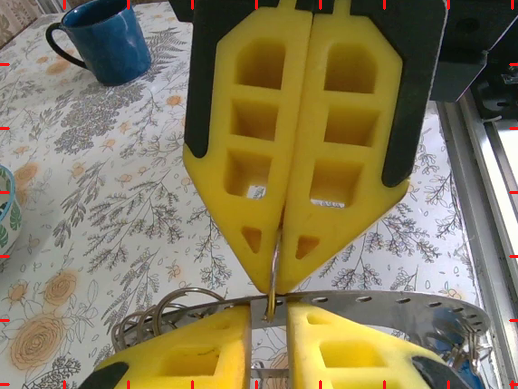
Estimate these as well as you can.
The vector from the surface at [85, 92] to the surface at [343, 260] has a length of 0.422 m.
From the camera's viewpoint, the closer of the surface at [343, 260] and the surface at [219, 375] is the surface at [219, 375].
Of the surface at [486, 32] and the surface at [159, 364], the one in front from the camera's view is the surface at [159, 364].
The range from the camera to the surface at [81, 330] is 0.262 m.
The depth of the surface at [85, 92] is 0.486 m.
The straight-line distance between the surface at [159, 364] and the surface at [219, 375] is 0.014 m.
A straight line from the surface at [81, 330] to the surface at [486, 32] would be 0.295 m long.
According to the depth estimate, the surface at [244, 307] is 0.089 m from the camera.
